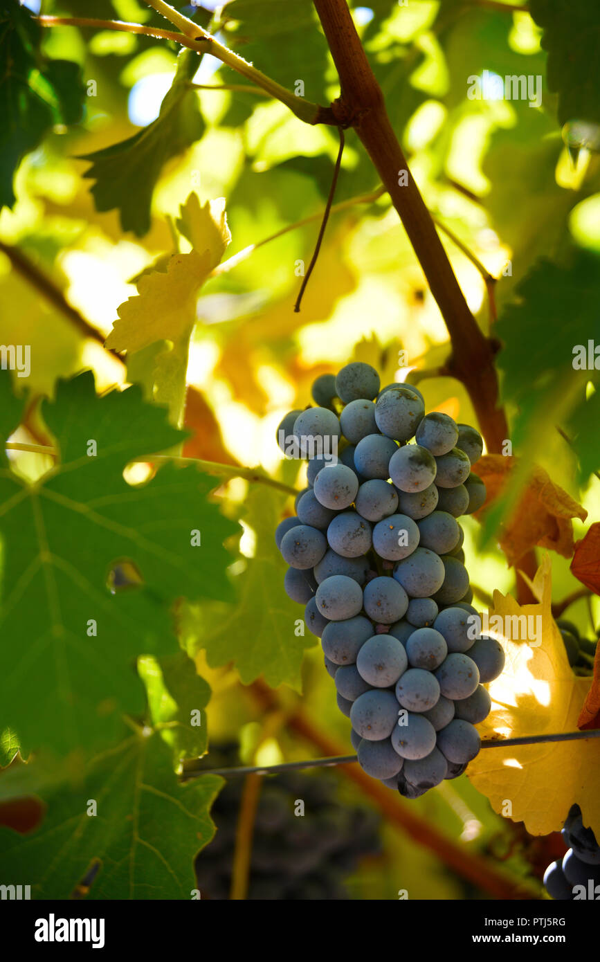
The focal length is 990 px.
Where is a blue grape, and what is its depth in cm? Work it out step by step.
Location: (340, 567)
Endpoints: (315, 566), (368, 567)
Apparent span = √((368 - 315)² + (567 - 566)²) = 53 px
Actual span ≈ 1.7 cm
Distance = focal length · actual span / apparent span = 990 · 1.7 / 53 = 31.8 cm
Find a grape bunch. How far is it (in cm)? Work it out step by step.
Location: (390, 574)
Endpoints: (356, 365), (425, 789)
Apparent span = √((425 - 356)² + (789 - 365)²) = 430 px
Actual span ≈ 13.1 cm
Distance = focal length · actual span / apparent span = 990 · 13.1 / 430 = 30.2 cm
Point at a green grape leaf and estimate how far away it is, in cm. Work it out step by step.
Location: (256, 609)
Endpoints: (246, 684), (266, 488)
Apparent span = √((266 - 246)² + (684 - 488)²) = 197 px
Actual span ≈ 8.2 cm
Distance = focal length · actual span / apparent span = 990 · 8.2 / 197 = 41.2 cm
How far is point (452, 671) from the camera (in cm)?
29.5
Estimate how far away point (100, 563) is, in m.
0.318
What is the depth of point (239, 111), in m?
0.467
